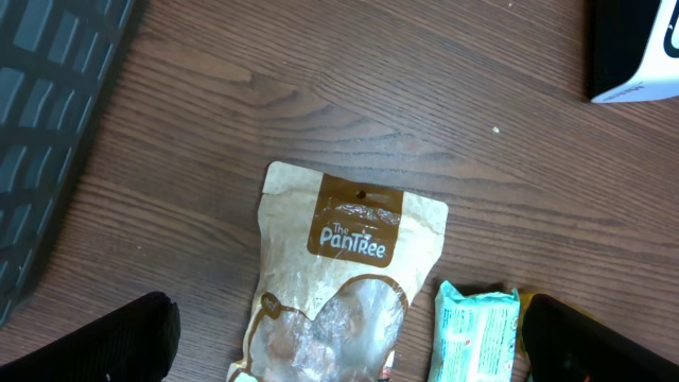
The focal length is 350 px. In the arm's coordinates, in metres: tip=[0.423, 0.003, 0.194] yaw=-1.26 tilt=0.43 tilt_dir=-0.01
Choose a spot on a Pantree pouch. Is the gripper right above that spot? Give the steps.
Pantree pouch: pixel (352, 233)
Spot straight below the gripper: (307, 223)
Offset right in the picture ≈ 0.035 m
Offset up in the picture ≈ -0.008 m
Picture right, in the arm's axes = (cos(yaw), sin(yaw)) = (cos(-1.26), sin(-1.26)) = (0.306, -0.952)
Picture up, in the arm's axes = (-sin(yaw), cos(yaw)) = (0.952, 0.306)
Move = offset right × picture right + offset up × picture up = 0.035 × (0.306, -0.952) + (-0.008) × (0.952, 0.306) = (0.003, -0.036) m
New position = tip + move = (0.423, 0.003) + (0.003, -0.036) = (0.426, -0.033) m
Length of the move = √(0.003² + (-0.036)²) = 0.036 m
Lined up (within 0.02 m)? 0.036 ≥ 0.02, so no
